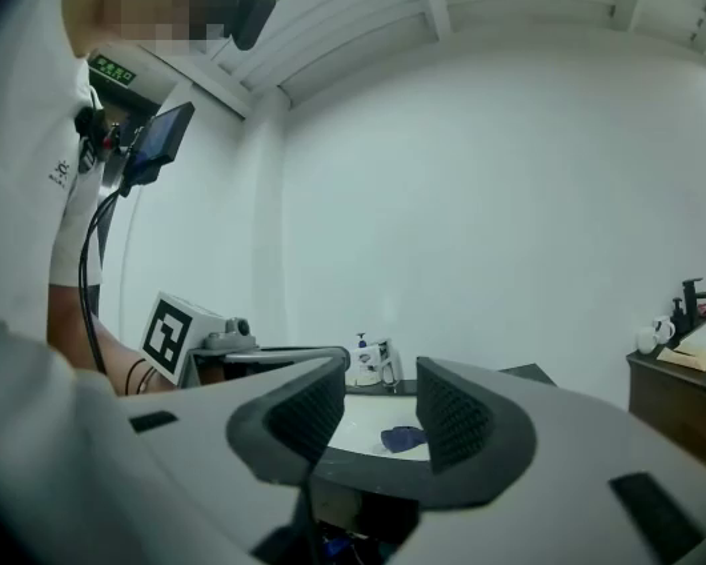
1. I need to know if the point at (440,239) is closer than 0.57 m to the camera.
no
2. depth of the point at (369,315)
84.9 cm
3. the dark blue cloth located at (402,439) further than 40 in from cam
no
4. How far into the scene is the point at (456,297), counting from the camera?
68.0 cm
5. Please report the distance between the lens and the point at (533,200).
54.4 cm
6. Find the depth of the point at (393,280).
80.9 cm
